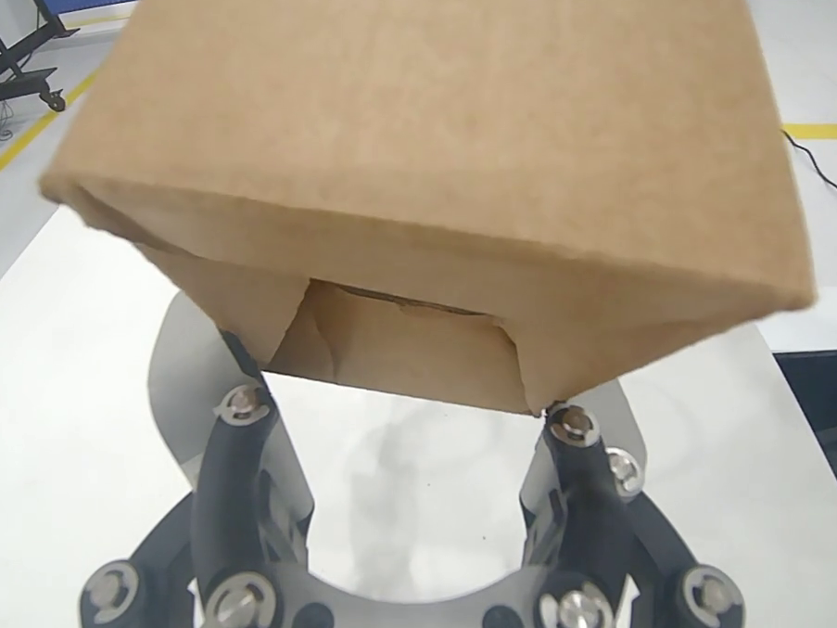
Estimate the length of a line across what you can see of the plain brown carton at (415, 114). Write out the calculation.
Physical span ≈ 8.5 cm
Edges: (107, 62), (792, 178)
Span in the image = sqrt((792 - 107)^2 + (178 - 62)^2) = 695 px
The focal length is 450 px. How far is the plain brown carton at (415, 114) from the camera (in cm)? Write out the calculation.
Depth = focal length * physical span / span in the image = 450 * 8.5 / 695 = 5.5 cm
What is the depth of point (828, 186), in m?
1.27
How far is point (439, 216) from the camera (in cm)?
4.7
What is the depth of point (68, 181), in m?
0.05
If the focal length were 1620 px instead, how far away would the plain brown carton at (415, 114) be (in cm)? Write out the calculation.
Depth = focal length * physical span / span in the image = 1620 * 8.5 / 695 = 19.8 cm
